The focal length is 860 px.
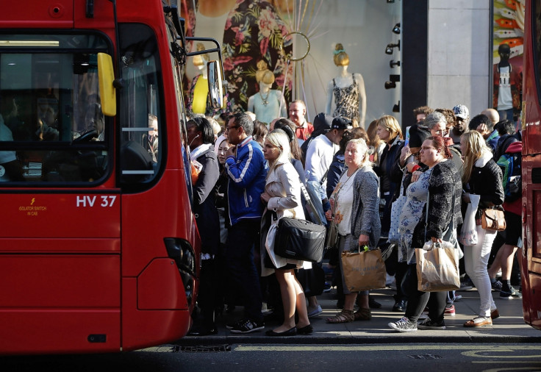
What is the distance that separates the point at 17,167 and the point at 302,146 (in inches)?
226

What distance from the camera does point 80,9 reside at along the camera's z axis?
5.81 m

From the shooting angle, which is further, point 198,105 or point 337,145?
point 198,105

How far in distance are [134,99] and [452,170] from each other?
3.29m

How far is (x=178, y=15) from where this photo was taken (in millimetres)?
6664

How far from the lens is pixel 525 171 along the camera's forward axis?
254 inches

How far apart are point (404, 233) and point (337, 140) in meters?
2.39

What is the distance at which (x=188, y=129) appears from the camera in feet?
27.3

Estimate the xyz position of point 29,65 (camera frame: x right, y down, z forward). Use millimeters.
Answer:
(-1613, -805, 5770)

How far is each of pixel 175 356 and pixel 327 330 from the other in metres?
1.60

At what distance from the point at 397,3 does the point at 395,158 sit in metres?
6.83

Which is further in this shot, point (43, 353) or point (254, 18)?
point (254, 18)

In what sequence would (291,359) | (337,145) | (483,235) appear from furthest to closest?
(337,145)
(483,235)
(291,359)

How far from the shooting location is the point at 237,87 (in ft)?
52.6

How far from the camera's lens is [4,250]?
5.68 meters

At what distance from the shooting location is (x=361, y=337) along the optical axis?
25.8 ft

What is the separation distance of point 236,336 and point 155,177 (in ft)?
8.58

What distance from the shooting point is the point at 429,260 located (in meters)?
7.64

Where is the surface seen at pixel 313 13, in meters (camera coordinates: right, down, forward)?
(0.80, -3.22, 16.11)

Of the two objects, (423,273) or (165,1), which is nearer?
(165,1)

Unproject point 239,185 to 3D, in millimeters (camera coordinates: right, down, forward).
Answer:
(-282, -3, 7957)

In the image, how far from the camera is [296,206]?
7.86 m

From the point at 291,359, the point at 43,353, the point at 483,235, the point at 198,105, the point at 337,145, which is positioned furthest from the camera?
the point at 198,105
